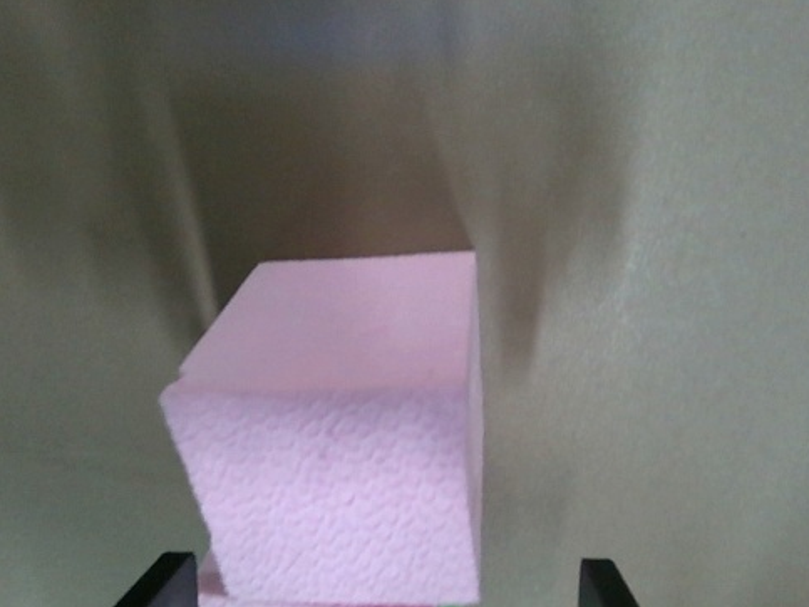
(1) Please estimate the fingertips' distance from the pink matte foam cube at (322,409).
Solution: 6.8cm.
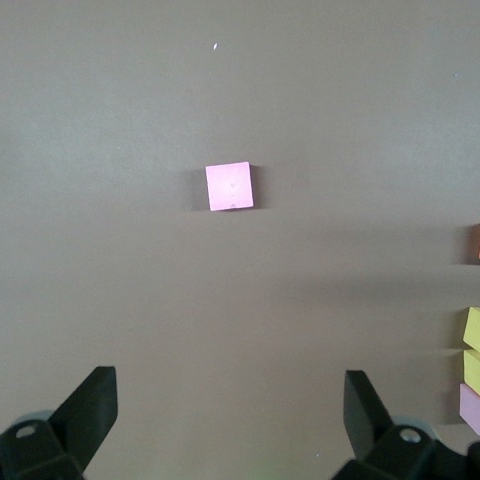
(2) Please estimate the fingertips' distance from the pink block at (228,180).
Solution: 40.3cm.
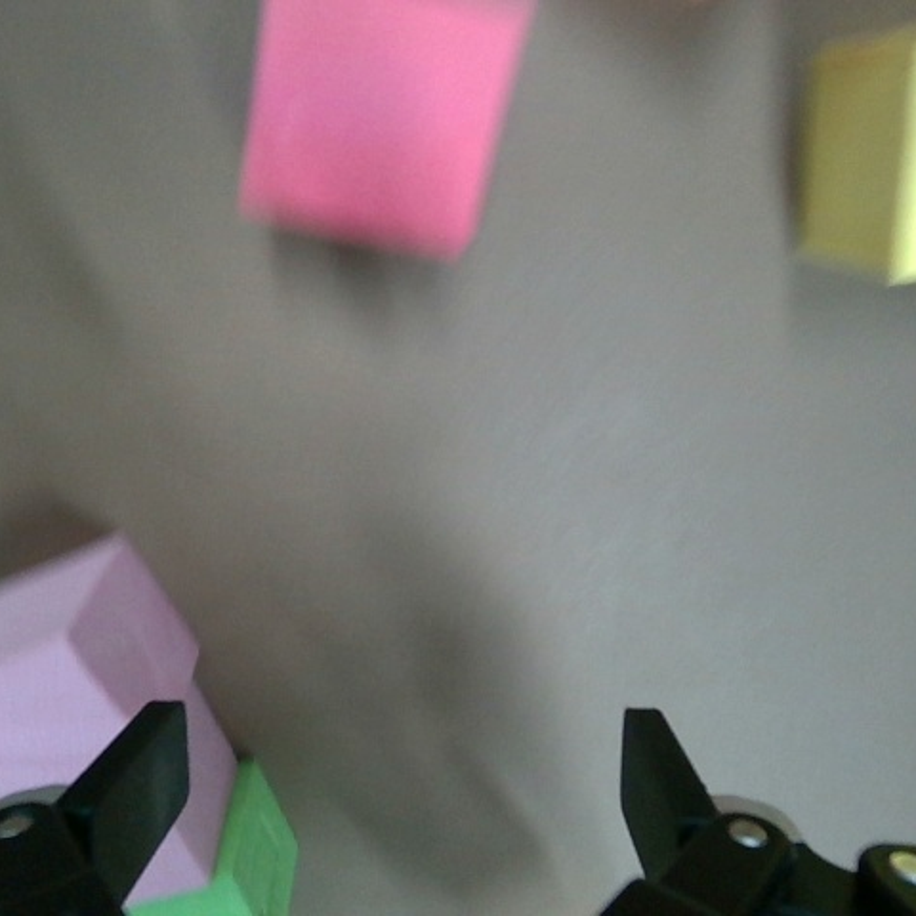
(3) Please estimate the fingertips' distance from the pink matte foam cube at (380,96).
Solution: 15.6cm.
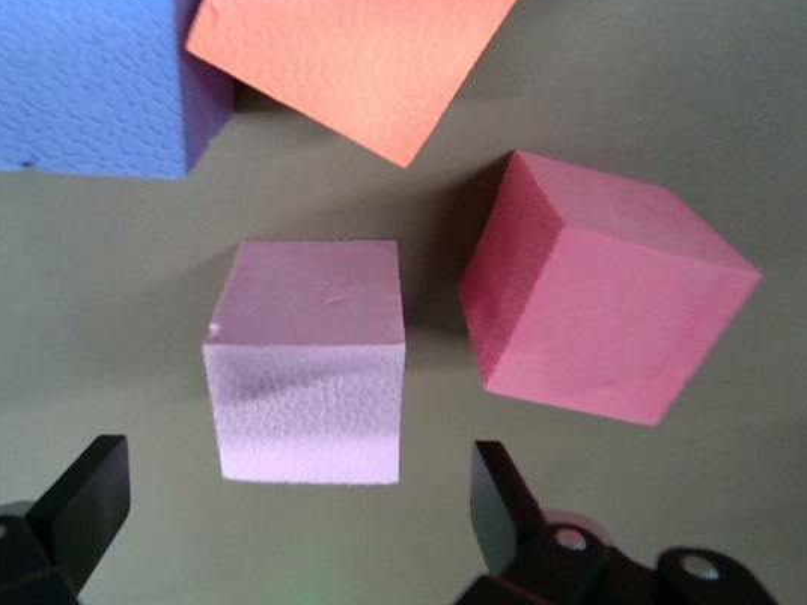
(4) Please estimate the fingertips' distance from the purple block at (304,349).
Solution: 3.4cm.
